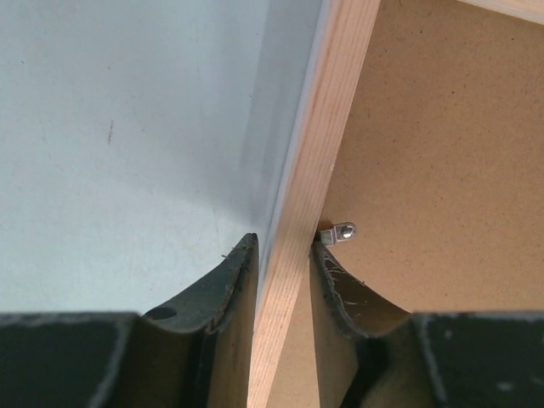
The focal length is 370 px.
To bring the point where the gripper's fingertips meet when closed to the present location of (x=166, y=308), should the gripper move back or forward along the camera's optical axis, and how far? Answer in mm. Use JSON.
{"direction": "back", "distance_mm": 68}

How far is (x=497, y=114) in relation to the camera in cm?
13.7

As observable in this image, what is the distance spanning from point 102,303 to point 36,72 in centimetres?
10.1

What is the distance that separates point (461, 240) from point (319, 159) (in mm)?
81

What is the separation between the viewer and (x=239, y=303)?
8.9 cm

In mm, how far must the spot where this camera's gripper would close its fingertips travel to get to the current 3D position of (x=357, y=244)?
34

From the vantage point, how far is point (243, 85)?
135 millimetres

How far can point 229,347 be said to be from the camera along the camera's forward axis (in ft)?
0.246

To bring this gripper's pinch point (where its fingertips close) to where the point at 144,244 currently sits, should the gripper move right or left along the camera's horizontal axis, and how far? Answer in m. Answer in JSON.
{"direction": "left", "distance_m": 0.061}

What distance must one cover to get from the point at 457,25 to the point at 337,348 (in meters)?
0.117

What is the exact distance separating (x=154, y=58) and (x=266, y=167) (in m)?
0.057

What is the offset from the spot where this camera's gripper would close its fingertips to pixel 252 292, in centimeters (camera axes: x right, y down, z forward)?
(-1.2, 1.1, -2.8)

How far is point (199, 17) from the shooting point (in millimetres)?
126

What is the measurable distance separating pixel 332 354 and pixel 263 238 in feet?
0.279

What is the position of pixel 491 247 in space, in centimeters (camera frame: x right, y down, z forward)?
(10.1, 2.0, 16.2)

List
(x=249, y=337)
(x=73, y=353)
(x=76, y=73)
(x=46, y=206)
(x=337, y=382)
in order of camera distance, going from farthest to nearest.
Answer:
(x=46, y=206), (x=76, y=73), (x=249, y=337), (x=337, y=382), (x=73, y=353)

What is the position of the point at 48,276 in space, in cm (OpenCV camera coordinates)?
(-10.0, 3.2, 16.7)

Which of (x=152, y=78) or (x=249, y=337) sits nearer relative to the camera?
(x=249, y=337)

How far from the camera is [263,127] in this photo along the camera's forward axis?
0.463ft

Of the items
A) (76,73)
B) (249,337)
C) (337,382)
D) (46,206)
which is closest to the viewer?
(337,382)

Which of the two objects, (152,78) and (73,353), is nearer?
(73,353)

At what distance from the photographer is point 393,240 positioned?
16.0 centimetres

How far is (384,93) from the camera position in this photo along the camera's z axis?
5.22 inches

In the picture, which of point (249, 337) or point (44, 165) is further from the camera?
point (44, 165)

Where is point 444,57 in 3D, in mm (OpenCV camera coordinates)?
(62, -53, 128)

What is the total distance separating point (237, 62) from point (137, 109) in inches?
1.63

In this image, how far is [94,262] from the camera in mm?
164
